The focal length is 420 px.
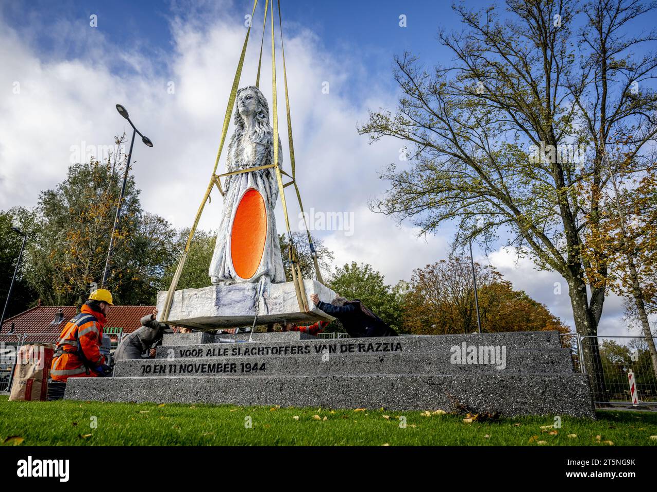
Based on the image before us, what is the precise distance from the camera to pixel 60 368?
8025 mm

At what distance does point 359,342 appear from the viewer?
268 inches

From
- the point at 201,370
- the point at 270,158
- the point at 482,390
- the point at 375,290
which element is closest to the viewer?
the point at 482,390

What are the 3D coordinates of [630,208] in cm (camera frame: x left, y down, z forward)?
(-934, -115, 1312)

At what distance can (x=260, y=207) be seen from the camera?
9772mm

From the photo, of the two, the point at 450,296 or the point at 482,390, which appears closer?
the point at 482,390

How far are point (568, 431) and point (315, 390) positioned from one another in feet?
10.3

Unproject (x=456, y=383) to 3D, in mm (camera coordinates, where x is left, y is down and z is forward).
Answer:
(-1600, 1728, 5306)

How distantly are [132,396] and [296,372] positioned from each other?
9.48ft

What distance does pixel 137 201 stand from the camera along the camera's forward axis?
1433 inches

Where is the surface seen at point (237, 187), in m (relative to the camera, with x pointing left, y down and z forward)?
(2.16, -1.39, 10.04)

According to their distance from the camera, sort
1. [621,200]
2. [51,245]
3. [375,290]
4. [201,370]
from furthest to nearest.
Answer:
[375,290]
[51,245]
[621,200]
[201,370]

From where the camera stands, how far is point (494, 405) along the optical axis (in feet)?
16.7

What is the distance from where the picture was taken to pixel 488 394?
5.15 metres

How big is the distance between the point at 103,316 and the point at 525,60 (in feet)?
51.7

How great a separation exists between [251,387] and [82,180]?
3409 cm

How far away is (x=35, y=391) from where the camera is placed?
7.71 metres

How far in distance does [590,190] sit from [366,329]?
1025 centimetres

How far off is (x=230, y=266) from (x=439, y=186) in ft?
32.6

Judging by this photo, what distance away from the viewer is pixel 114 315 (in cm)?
2997

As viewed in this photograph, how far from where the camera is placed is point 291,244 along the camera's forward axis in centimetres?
850
